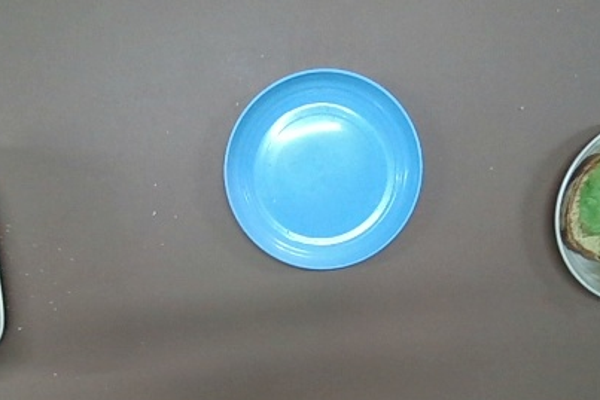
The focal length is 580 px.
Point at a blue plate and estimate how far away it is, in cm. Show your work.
Location: (325, 153)
Endpoints: (323, 70), (323, 268)
Apparent size = 268 − 70 = 198 px
Real size ≈ 19.7 cm
Depth = focal length × real size ÷ apparent size = 580 × 19.7 ÷ 198 = 57.7 cm
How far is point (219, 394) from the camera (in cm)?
64.9
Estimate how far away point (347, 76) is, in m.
0.563
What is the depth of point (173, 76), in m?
0.584
